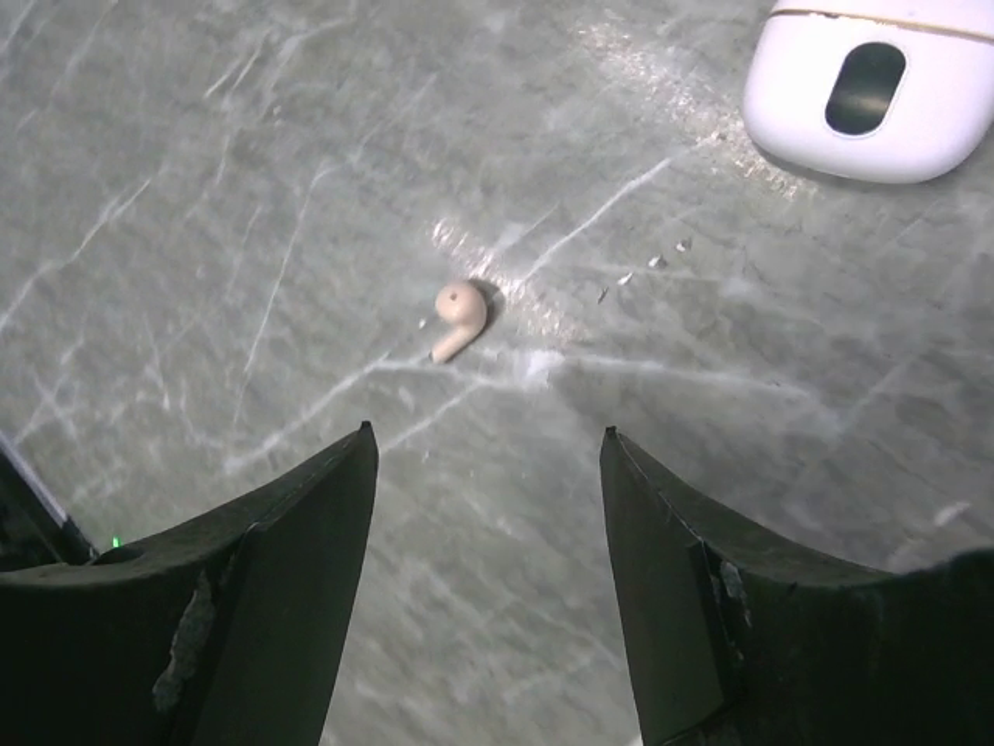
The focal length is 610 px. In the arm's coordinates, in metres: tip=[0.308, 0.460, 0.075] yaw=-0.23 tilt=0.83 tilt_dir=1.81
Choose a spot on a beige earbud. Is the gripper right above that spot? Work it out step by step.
Beige earbud: at (460, 303)
Going straight down, the gripper lands at: (574, 399)
Gap right in the image ≈ -0.035 m
Gap up in the image ≈ 0.031 m
Image right, in the arm's axes = (cos(yaw), sin(yaw)) = (cos(-0.23), sin(-0.23)) = (0.974, -0.228)
Image up, in the arm's axes = (-sin(yaw), cos(yaw)) = (0.228, 0.974)
Move = gap right * image right + gap up * image up = -0.035 * (0.974, -0.228) + 0.031 * (0.228, 0.974) = (-0.027, 0.038) m
Target = tip + move = (0.308, 0.460) + (-0.027, 0.038) = (0.281, 0.498) m
Length of the move = sqrt((-0.027)^2 + 0.038^2) = 0.047 m
Lined up (within 0.02 m)? 0.047 >= 0.02, so no
